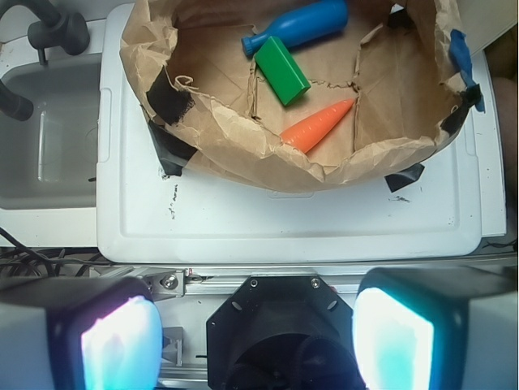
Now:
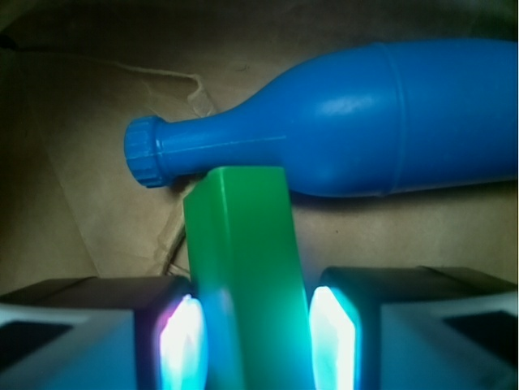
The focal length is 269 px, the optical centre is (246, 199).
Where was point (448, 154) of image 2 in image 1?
[309, 28]
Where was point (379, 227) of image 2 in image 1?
[304, 56]
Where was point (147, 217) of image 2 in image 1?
[244, 66]
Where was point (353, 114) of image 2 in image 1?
[289, 24]
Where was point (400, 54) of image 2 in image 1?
[296, 12]
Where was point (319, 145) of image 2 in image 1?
[284, 32]
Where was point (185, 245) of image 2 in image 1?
[257, 70]
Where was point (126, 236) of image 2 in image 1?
[240, 72]
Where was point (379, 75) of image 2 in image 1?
[292, 16]
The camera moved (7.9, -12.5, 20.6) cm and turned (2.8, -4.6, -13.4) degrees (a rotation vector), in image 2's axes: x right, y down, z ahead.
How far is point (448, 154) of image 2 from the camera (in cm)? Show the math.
Match in image 1: (309, 28)
Lens distortion: too large to triangulate
Depth by eye ≈ 4.8 cm
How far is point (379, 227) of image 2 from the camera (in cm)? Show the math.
Match in image 1: (304, 56)
Lens distortion: small
Corrected for the turn = (304, 56) rotated by (-2.8, 4.6, 13.4) degrees = (356, 89)
Shift in y = 89 − 227 = -138 px
Pixels from centre = 89 − 199 = -110 px
Depth = (focal length × move down − pixels from centre × move ahead) ÷ shift = (269 × (-12.5) − (-110) × 20.6) ÷ (-138) = (-3362.5 − (-2266)) ÷ (-138) = -1096.5 ÷ (-138) = 7.9 cm
